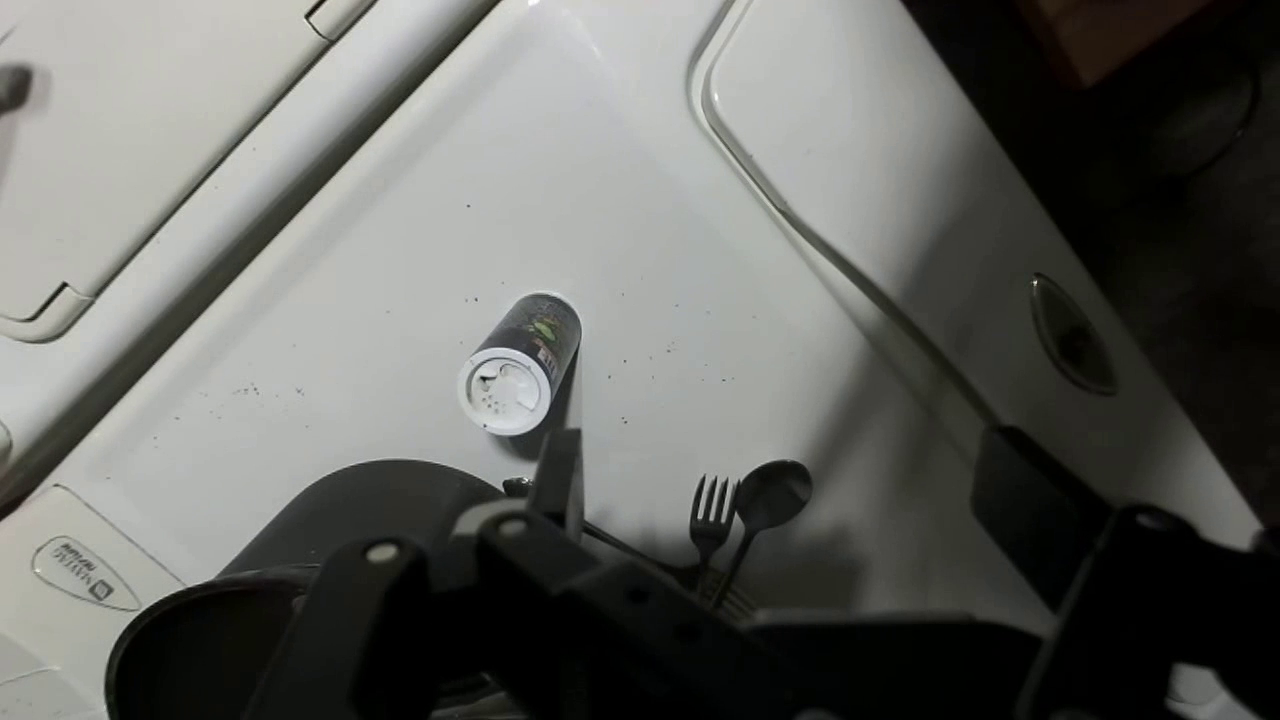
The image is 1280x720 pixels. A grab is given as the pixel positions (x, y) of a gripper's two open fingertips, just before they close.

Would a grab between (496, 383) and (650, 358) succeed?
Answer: No

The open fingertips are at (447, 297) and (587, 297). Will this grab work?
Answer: No

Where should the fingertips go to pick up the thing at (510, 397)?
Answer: [[462, 331], [576, 403]]

